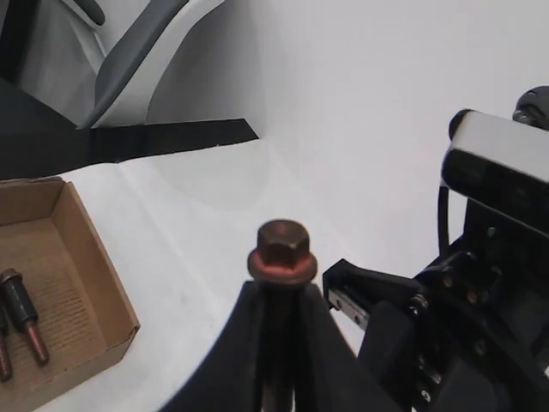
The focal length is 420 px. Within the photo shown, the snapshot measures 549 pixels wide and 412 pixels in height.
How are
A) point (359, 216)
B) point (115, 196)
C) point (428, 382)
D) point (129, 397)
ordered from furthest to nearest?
point (359, 216)
point (115, 196)
point (129, 397)
point (428, 382)

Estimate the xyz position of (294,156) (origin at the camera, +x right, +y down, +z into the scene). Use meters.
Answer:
(0.031, -0.049, 0.662)

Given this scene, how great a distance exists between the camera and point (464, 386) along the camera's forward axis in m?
0.152

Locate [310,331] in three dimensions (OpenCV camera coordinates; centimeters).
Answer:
(0.8, 3.1, 9.3)

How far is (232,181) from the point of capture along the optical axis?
1.947 ft

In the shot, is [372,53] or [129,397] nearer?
[129,397]

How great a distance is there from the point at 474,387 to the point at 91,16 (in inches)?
35.68

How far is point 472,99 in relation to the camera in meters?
0.501

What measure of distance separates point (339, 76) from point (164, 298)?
37.9 centimetres

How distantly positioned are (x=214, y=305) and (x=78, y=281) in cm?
13.2

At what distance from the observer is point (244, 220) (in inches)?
21.59

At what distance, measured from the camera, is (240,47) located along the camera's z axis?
0.689 metres

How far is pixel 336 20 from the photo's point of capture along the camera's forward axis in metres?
0.581

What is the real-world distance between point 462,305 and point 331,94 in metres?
0.470

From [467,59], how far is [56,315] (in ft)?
1.608

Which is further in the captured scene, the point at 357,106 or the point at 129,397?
the point at 357,106

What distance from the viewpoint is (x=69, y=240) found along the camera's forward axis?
366mm

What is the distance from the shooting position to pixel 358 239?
0.620m

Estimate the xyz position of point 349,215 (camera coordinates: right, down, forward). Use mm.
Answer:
(110, 39, 622)

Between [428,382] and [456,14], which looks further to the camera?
[456,14]

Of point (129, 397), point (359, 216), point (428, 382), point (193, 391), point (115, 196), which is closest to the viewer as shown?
point (193, 391)

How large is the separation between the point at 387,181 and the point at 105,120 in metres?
0.373

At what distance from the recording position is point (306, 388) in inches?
3.43
